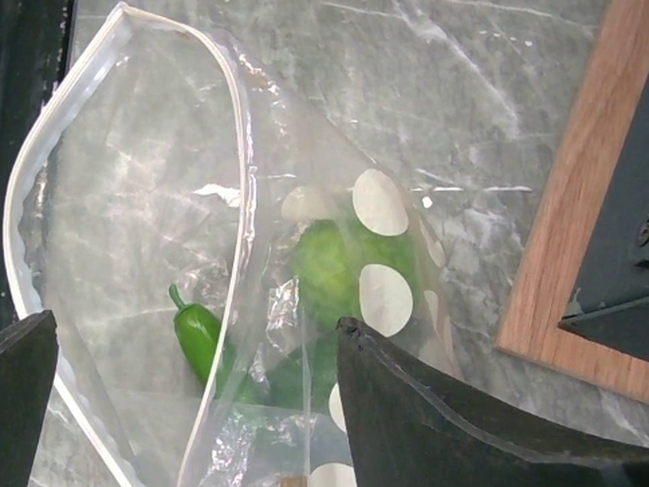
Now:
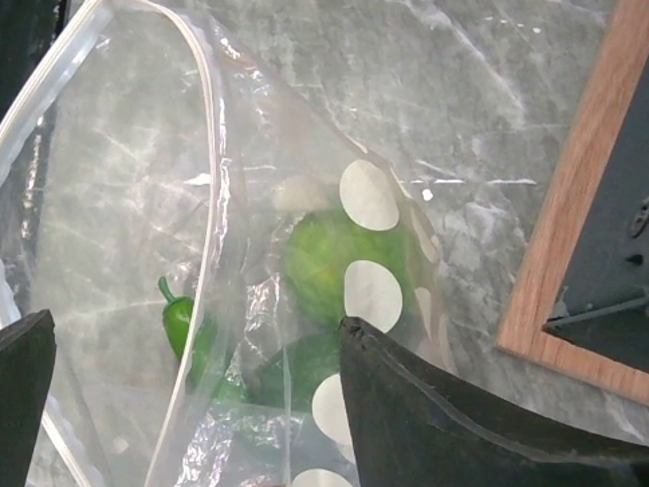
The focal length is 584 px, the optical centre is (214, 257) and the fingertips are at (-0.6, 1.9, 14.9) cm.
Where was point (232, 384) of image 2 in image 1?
[255, 380]
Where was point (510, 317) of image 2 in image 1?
[509, 318]
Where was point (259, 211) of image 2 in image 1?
[280, 221]
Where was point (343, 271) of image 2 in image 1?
[358, 275]
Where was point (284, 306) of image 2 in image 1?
[302, 308]
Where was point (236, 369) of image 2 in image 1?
[259, 366]
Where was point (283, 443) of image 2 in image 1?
[300, 440]
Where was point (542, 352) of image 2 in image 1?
[540, 352]
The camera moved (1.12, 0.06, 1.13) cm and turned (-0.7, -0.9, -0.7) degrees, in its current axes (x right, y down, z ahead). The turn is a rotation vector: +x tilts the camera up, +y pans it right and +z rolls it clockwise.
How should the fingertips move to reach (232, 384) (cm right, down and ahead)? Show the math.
In image 1: (255, 380)
Lens distortion: small
With the camera's turn undone = (255, 380) rotated by (0.7, 0.9, 0.7) degrees = (263, 373)
Parallax in x = 263 − 232 = 31 px
Pixels from centre = 263 − 214 = 49 px
Depth = (focal length × move right − pixels from centre × move ahead) ÷ parallax = (584 × 1.12 − 49 × 1.13) ÷ 31 = (654.08 − 55.37) ÷ 31 = 598.71 ÷ 31 = 19.3 cm
Right of the camera = (x − centre x) × depth ÷ focal length = (232 − 214) × 19.3 ÷ 584 = 0.6 cm
Down from the camera = (y − centre y) × depth ÷ focal length = (384 − 257) × 19.3 ÷ 584 = 4.2 cm
Offset = (right, down, depth) − fingertips = (0.6, 4.2, 19.3) − (-0.6, 1.9, 14.9) = (1.2, 2.3, 4.4) cm
Is that point where the fingertips would close? no
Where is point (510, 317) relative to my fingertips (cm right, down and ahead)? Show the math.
In image 1: (509, 318)
Lens distortion: small
With the camera's turn undone = (509, 318) rotated by (0.7, 0.9, 0.7) degrees = (519, 315)
Parallax in x = 519 − 510 = 9 px, too small to triangulate
Depth ≈ 32.1 cm
Right of the camera = (x − centre x) × depth ÷ focal length = (510 − 214) × 32.1 ÷ 584 = 16.3 cm
Down from the camera = (y − centre y) × depth ÷ focal length = (317 − 257) × 32.1 ÷ 584 = 3.3 cm
Offset = (right, down, depth) − fingertips = (16.3, 3.3, 32.1) − (-0.6, 1.9, 14.9) = (16.9, 1.4, 17.2) cm
Is that point where the fingertips would close? no
